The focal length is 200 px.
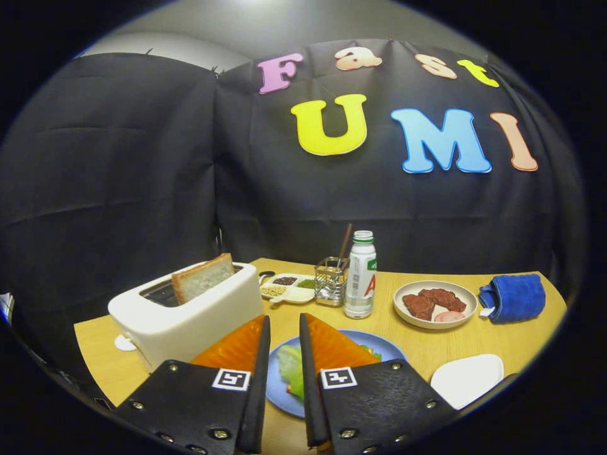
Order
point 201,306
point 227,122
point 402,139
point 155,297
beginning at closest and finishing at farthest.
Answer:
point 201,306, point 155,297, point 402,139, point 227,122

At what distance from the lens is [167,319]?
138 mm

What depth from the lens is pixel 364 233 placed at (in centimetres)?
36.6

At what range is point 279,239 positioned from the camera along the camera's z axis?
0.807m

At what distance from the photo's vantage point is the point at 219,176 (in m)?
0.863

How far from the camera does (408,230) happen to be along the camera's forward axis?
622 mm

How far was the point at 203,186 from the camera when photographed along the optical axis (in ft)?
2.694

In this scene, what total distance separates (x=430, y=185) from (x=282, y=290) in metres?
0.596

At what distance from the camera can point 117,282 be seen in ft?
1.617

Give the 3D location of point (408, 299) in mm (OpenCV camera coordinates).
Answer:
(245, 187, 394)

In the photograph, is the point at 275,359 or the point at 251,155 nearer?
the point at 275,359

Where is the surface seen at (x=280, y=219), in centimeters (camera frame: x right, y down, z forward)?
(-8.9, -3.5, 78.9)

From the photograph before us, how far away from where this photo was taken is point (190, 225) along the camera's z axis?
777 millimetres

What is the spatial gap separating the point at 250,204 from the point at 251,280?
0.611 m

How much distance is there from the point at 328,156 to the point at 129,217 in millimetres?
785

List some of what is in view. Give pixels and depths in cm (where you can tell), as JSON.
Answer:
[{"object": "white bottle", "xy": [361, 275], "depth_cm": 35.8}, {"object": "blue plate", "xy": [373, 344], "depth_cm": 25.1}, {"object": "wire holder", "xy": [331, 281]}, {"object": "blue cloth", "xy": [512, 297]}, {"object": "wooden table", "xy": [442, 344]}, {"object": "empty white tray", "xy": [467, 378]}]

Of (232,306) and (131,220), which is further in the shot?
(131,220)

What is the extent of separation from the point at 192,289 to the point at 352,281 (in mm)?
281
